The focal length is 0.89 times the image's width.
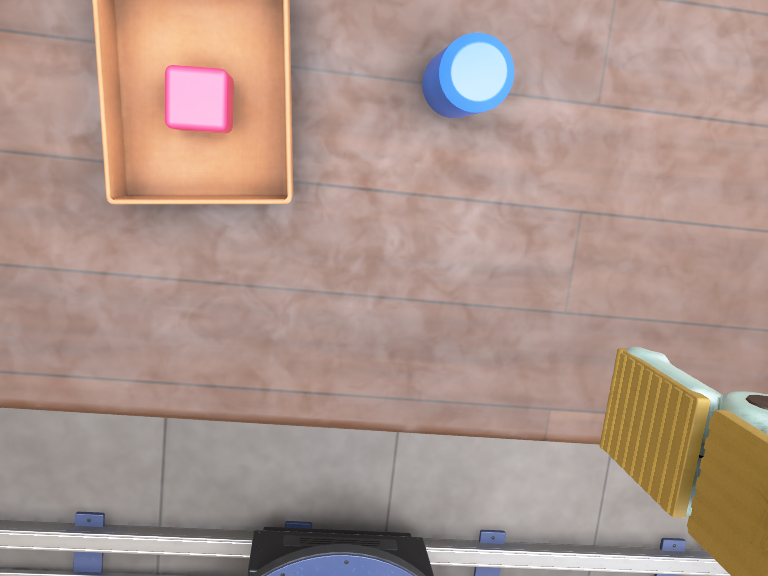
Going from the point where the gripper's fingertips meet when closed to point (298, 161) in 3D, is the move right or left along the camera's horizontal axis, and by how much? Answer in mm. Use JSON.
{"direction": "left", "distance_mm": 58}

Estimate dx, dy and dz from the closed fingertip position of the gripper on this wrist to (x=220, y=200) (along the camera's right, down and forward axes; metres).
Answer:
(-0.116, -0.098, 0.368)

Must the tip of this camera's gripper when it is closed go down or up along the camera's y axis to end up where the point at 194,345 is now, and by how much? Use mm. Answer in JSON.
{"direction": "down", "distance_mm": 28}

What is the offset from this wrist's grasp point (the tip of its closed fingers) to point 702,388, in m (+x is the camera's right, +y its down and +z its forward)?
(0.099, -0.001, -0.027)

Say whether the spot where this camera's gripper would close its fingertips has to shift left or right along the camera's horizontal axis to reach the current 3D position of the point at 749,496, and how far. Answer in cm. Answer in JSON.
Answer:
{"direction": "right", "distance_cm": 9.6}

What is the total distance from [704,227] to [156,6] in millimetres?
547

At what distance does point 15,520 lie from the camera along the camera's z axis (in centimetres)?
146.1

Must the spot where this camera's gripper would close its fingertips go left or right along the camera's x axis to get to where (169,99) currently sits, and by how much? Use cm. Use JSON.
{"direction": "left", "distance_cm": 15.3}

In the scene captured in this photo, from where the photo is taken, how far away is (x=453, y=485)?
155.3 cm

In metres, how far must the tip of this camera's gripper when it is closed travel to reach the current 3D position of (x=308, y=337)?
0.458

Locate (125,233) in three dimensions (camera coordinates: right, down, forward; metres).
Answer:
(-0.233, -0.049, 0.616)

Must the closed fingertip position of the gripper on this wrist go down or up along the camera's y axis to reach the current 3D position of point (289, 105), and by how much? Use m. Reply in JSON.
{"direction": "up", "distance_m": 0.175}

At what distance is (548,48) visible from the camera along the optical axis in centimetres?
62.4

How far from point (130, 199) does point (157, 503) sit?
3.647ft

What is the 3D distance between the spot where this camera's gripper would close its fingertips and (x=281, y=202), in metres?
0.392

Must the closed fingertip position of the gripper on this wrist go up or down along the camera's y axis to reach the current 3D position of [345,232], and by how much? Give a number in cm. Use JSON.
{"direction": "up", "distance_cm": 7.7}

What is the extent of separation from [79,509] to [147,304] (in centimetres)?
105.4

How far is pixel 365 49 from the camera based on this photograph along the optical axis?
0.608 metres

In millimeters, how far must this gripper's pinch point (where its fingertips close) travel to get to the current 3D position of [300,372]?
467

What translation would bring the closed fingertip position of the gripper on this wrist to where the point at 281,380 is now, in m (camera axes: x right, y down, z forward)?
(-0.079, 0.063, 0.460)
